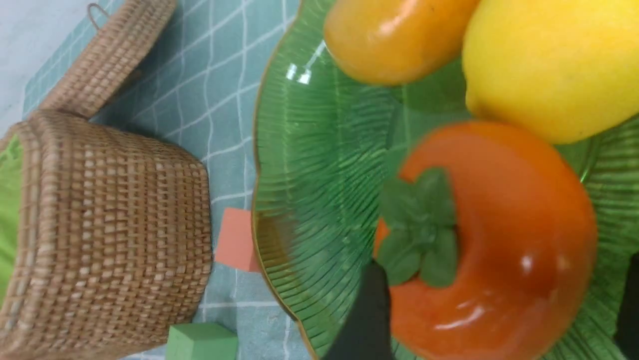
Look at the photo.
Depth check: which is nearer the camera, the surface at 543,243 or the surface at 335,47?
surface at 543,243
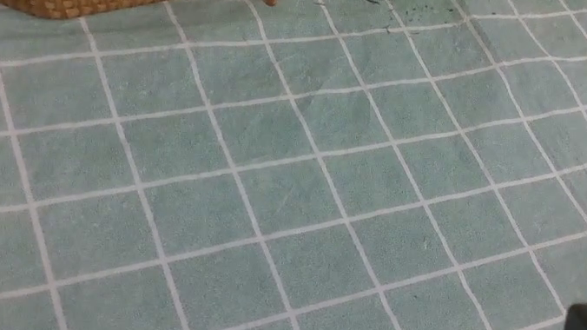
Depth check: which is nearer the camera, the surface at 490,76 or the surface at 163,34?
surface at 163,34
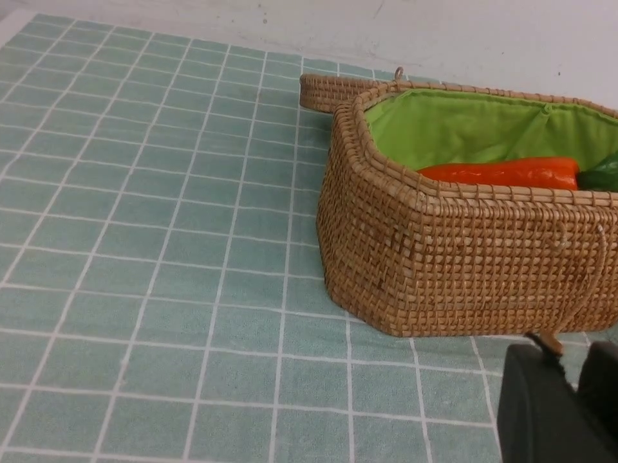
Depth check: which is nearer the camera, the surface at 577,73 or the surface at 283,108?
surface at 283,108
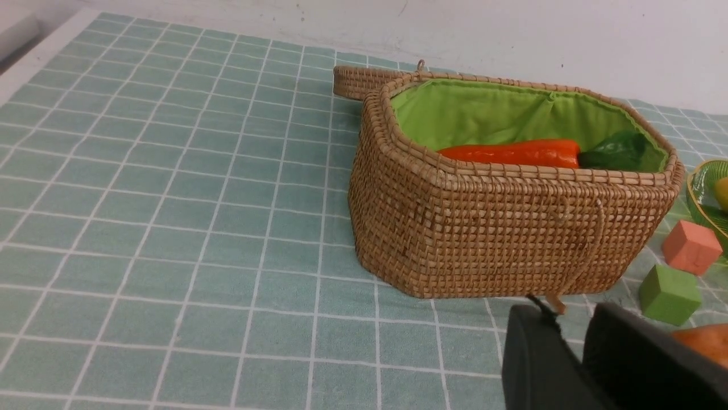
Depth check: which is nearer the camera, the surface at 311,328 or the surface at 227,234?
surface at 311,328
